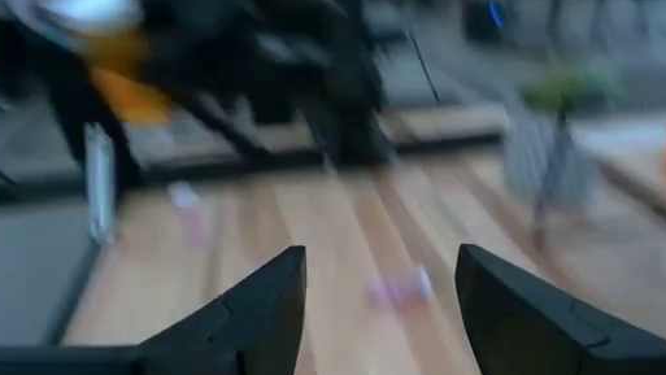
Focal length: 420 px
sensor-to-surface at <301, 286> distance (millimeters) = 95
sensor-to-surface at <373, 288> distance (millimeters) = 453
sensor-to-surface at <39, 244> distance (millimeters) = 551
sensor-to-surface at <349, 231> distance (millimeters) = 548
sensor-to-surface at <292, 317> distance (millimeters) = 87
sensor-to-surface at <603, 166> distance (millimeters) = 387
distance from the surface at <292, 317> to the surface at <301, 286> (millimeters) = 9
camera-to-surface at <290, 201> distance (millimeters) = 615
